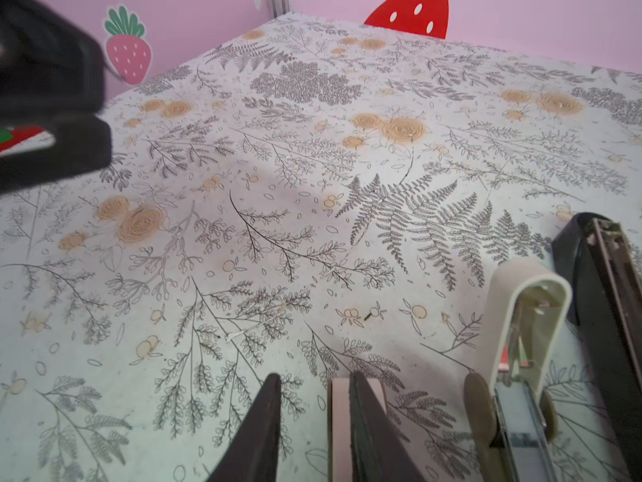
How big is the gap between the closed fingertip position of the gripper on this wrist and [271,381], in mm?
16

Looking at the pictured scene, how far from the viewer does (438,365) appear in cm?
15.4

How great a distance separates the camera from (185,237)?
0.713 feet

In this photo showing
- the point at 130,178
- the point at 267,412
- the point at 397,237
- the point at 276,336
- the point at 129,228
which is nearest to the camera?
the point at 267,412

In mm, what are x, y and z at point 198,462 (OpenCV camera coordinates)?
(-61, 102, 135)

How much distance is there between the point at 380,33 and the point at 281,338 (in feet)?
1.575

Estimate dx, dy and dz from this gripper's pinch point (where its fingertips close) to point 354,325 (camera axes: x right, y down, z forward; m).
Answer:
(0.024, 0.001, 0.074)

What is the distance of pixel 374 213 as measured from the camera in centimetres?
22.0

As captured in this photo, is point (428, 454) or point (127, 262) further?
point (127, 262)

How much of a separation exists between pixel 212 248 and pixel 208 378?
0.089 meters

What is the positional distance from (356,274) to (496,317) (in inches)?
3.49

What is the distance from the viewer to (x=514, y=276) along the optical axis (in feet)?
0.356

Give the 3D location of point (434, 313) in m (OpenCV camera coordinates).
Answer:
(0.071, 0.042, 0.171)

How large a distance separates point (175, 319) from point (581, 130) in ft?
1.280

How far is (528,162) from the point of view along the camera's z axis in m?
0.244

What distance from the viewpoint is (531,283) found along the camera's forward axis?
0.342ft

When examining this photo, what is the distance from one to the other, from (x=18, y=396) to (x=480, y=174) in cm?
35.6

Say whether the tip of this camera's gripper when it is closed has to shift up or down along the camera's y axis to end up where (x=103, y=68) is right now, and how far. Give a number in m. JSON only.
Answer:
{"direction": "up", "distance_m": 0.083}

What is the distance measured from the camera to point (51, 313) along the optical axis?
185mm

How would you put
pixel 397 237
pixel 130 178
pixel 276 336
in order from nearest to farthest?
1. pixel 276 336
2. pixel 397 237
3. pixel 130 178

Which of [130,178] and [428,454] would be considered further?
[130,178]

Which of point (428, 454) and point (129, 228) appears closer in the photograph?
point (428, 454)

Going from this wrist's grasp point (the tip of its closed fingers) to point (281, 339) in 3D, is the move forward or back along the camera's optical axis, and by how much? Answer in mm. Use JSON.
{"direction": "forward", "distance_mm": 71}

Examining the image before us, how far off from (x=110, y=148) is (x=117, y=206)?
0.186 m

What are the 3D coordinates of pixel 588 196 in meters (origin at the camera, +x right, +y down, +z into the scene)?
(0.212, -0.033, 0.218)

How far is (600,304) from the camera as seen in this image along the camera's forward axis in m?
0.146

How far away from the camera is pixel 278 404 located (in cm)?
8.9
